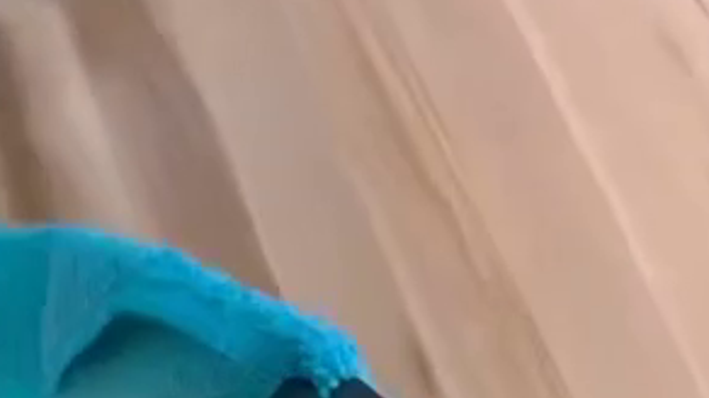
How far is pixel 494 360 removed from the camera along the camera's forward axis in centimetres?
30.6

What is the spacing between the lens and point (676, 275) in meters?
0.32

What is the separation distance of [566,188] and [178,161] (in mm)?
157

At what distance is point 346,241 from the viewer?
0.32 metres

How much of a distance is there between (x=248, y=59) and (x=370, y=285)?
10.9 cm

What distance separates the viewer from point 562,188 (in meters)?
0.33

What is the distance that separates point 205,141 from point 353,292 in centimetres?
8.7

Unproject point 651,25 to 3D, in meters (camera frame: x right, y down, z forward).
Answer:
(0.123, -0.072, 0.361)

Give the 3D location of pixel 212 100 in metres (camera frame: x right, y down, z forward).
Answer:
(-0.060, -0.041, 0.330)

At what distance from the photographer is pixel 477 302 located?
12.31 inches

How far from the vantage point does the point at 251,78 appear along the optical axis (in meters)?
0.34

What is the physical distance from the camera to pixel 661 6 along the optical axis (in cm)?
36.4

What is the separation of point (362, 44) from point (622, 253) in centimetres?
13.5

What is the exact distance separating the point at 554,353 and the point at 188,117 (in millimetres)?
173

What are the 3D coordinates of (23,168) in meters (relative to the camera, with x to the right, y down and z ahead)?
(-0.136, -0.013, 0.312)

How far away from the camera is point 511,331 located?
31.0 cm

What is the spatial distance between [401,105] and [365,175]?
0.04m

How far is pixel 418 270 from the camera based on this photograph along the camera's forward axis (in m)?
0.32
